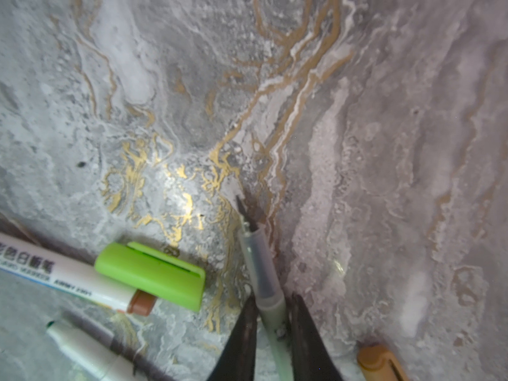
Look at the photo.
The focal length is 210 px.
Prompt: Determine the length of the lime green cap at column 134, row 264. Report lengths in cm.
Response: approx. 4.0 centimeters

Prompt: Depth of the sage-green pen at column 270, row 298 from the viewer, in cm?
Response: approx. 8.5 centimeters

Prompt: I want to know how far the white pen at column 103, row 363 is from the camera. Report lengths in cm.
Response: approx. 9.3 centimeters

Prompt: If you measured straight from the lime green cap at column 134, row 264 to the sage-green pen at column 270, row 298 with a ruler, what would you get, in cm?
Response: approx. 5.3 centimeters

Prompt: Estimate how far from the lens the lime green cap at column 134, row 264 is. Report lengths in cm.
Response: approx. 8.1 centimeters

